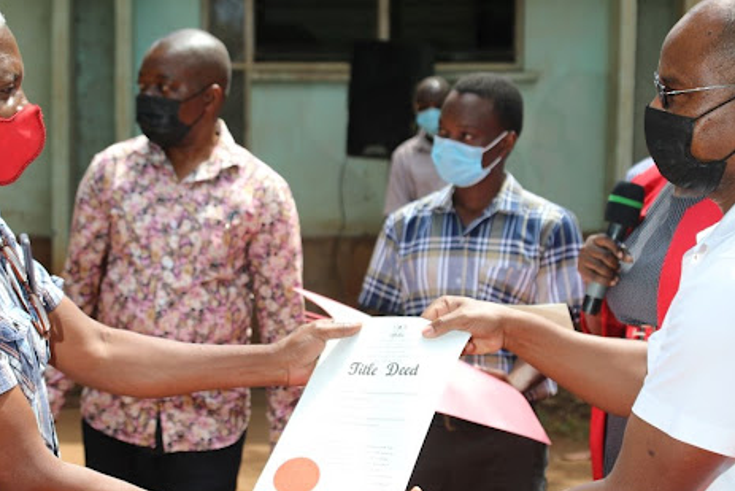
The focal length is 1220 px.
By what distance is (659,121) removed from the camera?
7.60 feet

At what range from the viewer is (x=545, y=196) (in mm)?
9941

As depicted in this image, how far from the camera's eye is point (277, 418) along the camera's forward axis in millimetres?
4106

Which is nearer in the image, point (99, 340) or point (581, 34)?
point (99, 340)

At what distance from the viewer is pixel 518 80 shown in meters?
9.99

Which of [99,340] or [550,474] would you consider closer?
[99,340]

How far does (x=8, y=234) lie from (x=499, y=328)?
1.25m

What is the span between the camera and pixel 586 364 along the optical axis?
2840mm

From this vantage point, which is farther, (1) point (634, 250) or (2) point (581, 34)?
(2) point (581, 34)

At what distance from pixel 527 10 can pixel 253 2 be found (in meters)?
2.22

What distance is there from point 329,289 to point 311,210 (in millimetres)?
666

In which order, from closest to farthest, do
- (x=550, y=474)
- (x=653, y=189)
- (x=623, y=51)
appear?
1. (x=653, y=189)
2. (x=550, y=474)
3. (x=623, y=51)

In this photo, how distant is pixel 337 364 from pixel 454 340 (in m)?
0.30

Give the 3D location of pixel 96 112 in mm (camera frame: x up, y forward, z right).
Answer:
(1071, 9714, -2176)

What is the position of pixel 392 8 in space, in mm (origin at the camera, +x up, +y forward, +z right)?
(1958, 10216, 207)

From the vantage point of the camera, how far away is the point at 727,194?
2.23 meters

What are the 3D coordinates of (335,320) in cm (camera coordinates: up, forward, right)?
(-20, 321, -8)

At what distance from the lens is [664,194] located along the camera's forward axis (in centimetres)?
344

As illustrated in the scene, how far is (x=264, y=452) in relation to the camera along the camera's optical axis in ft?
25.2

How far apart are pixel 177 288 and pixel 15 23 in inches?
252

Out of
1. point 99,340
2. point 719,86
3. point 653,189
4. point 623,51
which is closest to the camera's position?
point 719,86

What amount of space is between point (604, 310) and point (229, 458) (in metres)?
1.29

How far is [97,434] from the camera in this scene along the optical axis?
3.90 m
